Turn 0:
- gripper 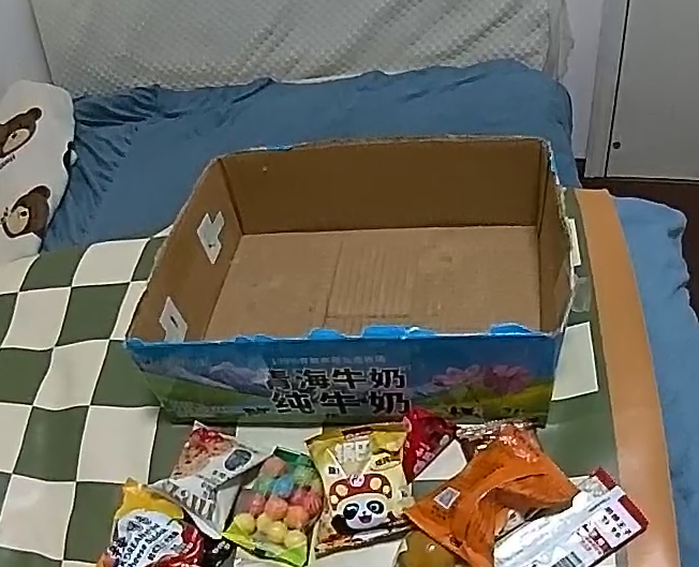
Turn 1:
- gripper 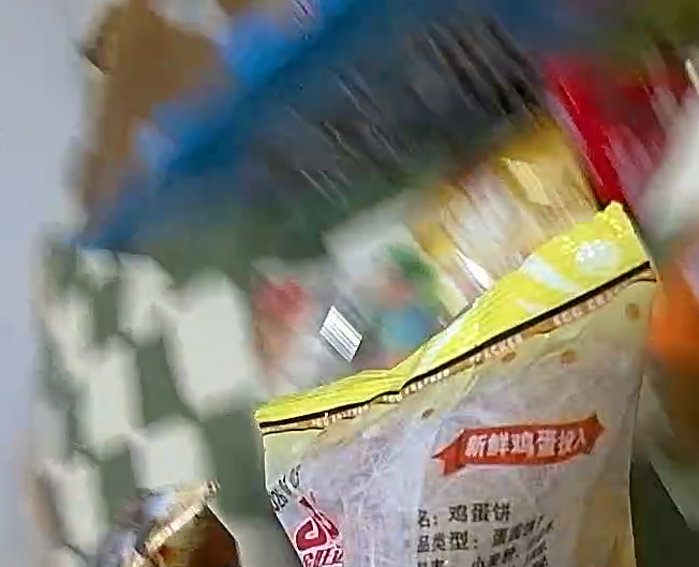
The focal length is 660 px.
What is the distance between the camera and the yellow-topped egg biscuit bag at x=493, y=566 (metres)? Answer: 0.08m.
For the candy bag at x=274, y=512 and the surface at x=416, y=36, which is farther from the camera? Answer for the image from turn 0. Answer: The surface at x=416, y=36.
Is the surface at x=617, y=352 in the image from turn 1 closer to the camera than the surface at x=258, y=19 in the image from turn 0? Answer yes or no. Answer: Yes.
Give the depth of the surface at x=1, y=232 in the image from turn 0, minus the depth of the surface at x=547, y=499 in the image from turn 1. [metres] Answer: 1.36m.
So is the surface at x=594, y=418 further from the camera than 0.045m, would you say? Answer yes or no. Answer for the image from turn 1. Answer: Yes.
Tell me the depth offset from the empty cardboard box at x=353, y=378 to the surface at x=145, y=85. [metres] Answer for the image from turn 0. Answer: 1.47m.
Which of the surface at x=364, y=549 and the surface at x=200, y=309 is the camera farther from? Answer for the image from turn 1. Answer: The surface at x=200, y=309.
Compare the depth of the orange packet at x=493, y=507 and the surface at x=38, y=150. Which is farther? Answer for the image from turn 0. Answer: The surface at x=38, y=150.
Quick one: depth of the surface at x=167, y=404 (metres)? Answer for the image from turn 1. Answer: 0.47m.
